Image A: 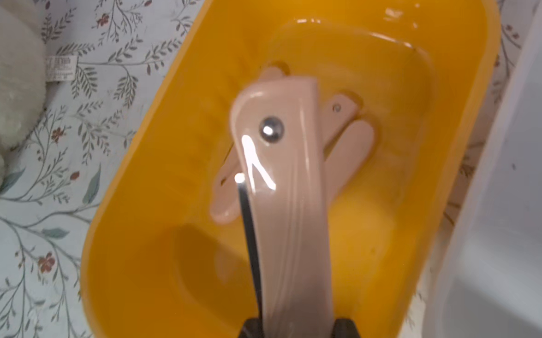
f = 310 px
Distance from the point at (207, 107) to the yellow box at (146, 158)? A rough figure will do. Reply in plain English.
Close to 5 cm.
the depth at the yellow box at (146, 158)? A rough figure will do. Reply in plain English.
It's about 19 cm away.
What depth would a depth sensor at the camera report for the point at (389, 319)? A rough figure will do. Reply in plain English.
13 cm from the camera.
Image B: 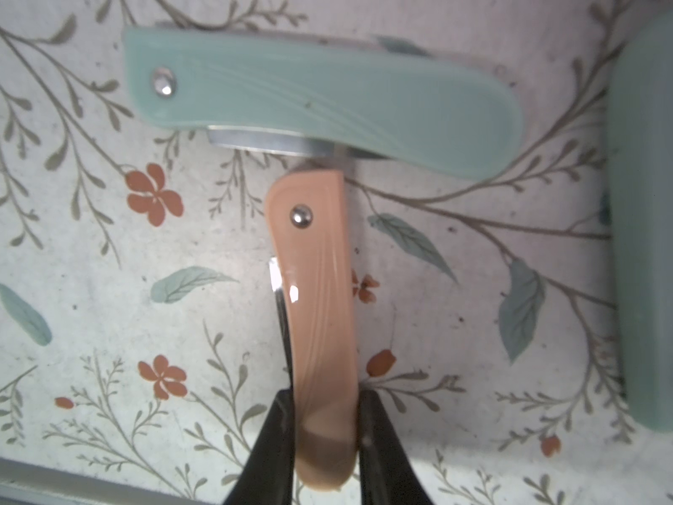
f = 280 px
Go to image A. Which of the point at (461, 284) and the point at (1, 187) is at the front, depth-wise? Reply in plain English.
Looks like the point at (461, 284).
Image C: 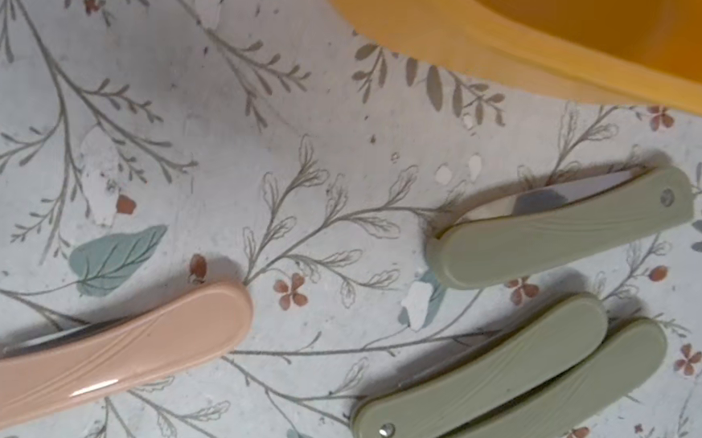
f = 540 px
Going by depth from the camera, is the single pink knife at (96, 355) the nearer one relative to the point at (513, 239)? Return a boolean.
true
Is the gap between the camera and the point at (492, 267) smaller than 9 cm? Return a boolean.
false
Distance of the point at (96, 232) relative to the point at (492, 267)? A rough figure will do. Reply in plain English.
It's about 13 cm.
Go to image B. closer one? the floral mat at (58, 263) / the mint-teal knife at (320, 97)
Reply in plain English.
It looks like the mint-teal knife is nearer.
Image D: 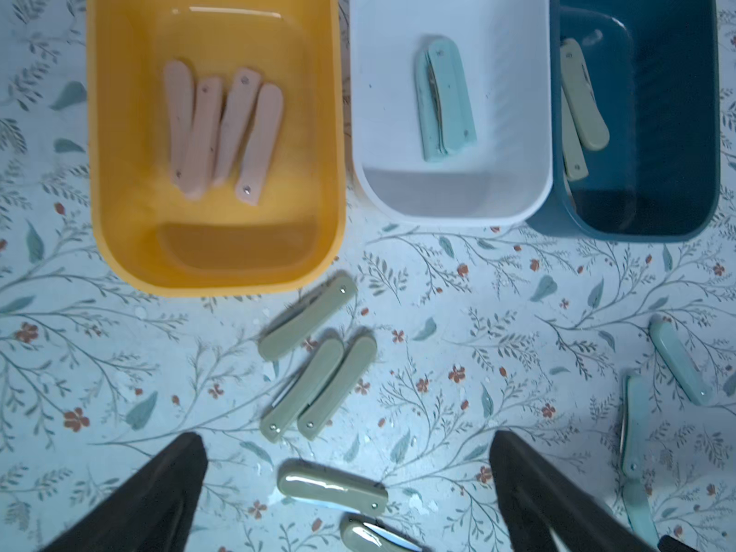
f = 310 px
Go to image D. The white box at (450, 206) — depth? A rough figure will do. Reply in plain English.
The depth is 30 cm.
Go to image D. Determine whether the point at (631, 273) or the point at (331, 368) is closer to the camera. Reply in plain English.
The nearer one is the point at (331, 368).
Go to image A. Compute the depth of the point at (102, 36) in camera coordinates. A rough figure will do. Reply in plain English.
I'd say 32 cm.
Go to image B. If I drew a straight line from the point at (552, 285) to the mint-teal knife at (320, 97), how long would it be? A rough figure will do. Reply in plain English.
It's about 8 cm.
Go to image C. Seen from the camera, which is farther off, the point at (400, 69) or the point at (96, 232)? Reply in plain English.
The point at (400, 69), it's more distant.
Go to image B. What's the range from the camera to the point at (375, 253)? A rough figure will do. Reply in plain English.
Maybe 9 cm.
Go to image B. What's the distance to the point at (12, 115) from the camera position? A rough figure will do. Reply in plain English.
Maybe 8 cm.
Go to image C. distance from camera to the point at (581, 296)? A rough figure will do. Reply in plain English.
I'd estimate 22 cm.
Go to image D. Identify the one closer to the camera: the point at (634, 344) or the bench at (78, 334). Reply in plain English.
The bench at (78, 334) is closer.
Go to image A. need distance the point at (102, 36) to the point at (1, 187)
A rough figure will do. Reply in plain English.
I get 16 cm.
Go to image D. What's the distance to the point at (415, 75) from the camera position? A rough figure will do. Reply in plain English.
The depth is 29 cm.
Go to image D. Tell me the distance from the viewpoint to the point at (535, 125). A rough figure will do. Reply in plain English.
The point at (535, 125) sits about 28 cm away.
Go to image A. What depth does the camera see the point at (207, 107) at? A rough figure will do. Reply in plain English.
About 22 cm from the camera.
